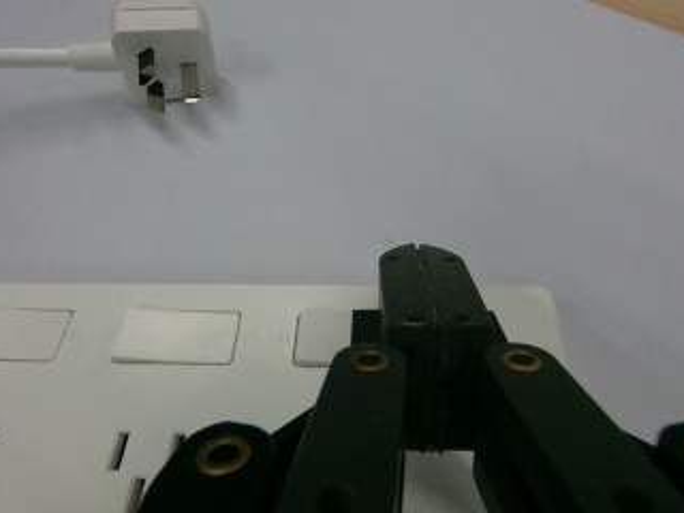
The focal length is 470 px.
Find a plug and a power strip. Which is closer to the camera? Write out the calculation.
Plug: at (161, 28), depth ≈ 16.9 cm
Power strip: at (78, 372), depth ≈ 10.8 cm
Comparison: 10.8 < 16.9
Closer: power strip
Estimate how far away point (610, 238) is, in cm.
15.3
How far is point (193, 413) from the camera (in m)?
0.102
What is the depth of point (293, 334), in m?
0.111
